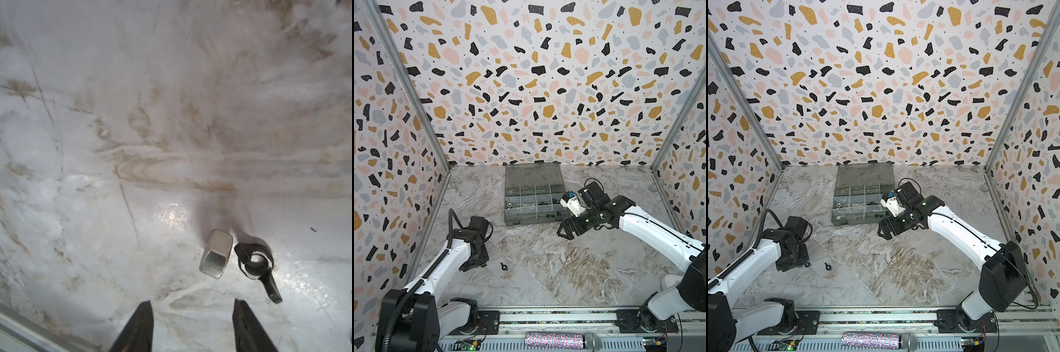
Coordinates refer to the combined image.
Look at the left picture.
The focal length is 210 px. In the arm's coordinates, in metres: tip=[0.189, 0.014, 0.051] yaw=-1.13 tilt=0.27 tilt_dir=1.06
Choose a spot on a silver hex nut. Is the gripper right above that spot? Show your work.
Silver hex nut: at (216, 254)
Spot straight below the gripper: (204, 258)
Offset right in the picture ≈ 0.009 m
Offset up in the picture ≈ 0.016 m
Picture right, in the arm's axes = (cos(yaw), sin(yaw)) = (cos(-1.13), sin(-1.13)) = (0.427, -0.904)
Picture up, in the arm's axes = (-sin(yaw), cos(yaw)) = (0.904, 0.427)
Move = offset right · picture right + offset up · picture up = 0.009 · (0.427, -0.904) + 0.016 · (0.904, 0.427) = (0.018, -0.001) m
Target = tip + move = (0.189, 0.014) + (0.018, -0.001) = (0.207, 0.013) m
Distance to move = √(0.018² + (-0.001)²) = 0.018 m
Lined up (within 0.02 m)? 0.018 < 0.02, so yes
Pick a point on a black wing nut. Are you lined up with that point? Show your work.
Black wing nut: at (255, 262)
Spot straight below the gripper: (204, 258)
Offset right in the picture ≈ 0.032 m
Offset up in the picture ≈ 0.004 m
Picture right, in the arm's axes = (cos(yaw), sin(yaw)) = (cos(-1.13), sin(-1.13)) = (0.427, -0.904)
Picture up, in the arm's axes = (-sin(yaw), cos(yaw)) = (0.904, 0.427)
Move = offset right · picture right + offset up · picture up = 0.032 · (0.427, -0.904) + 0.004 · (0.904, 0.427) = (0.017, -0.027) m
Target = tip + move = (0.189, 0.014) + (0.017, -0.027) = (0.206, -0.013) m
Distance to move = √(0.017² + (-0.027)²) = 0.032 m
Lined up (within 0.02 m)? 0.032 ≥ 0.02, so no
